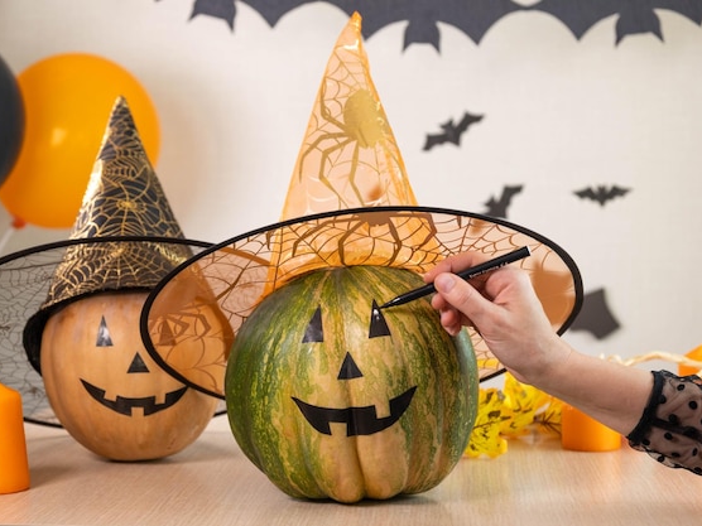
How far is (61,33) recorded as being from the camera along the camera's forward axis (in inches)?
123

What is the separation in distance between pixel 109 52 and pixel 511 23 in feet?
4.62

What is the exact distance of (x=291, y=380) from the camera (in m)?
0.83

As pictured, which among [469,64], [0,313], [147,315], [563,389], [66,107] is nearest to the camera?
[563,389]

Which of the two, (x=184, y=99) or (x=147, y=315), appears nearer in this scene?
(x=147, y=315)

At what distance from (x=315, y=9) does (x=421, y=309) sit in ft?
7.85

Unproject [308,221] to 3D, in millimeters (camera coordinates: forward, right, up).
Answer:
(805, -38, 38)

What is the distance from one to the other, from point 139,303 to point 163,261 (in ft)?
0.19

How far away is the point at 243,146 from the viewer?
3.12m

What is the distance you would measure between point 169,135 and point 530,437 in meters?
2.21

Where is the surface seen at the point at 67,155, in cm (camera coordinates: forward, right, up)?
(255, -81, 31)

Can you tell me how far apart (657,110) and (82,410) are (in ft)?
8.08

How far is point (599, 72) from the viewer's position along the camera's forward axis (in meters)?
3.01

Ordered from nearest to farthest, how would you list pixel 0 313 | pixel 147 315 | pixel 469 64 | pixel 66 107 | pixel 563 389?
1. pixel 563 389
2. pixel 147 315
3. pixel 0 313
4. pixel 66 107
5. pixel 469 64

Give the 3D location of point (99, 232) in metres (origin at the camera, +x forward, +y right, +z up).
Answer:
(1.11, -0.31, 0.04)

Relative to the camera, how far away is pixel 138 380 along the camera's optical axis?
108 cm

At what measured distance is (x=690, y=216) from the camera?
9.89 ft

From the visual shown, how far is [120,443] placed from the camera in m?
1.09

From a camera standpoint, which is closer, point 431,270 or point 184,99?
point 431,270

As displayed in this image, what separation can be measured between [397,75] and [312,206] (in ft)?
7.33

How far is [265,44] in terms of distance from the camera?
10.2 ft

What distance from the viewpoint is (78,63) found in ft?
8.68

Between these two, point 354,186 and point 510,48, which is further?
point 510,48
